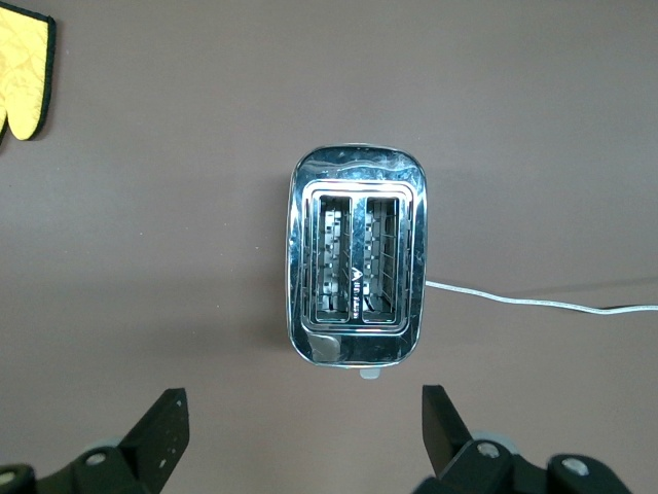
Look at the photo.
Input: how much to nudge the hand left or right for the toaster at (357, 267)
[cm] Reply in plain English.
Output: Estimate: 4.2 centimeters right.
Input: how far forward must the claw go to be level with the toaster at (357, 267)
[cm] Reply in plain English.
Output: The toaster at (357, 267): 28.3 centimeters.
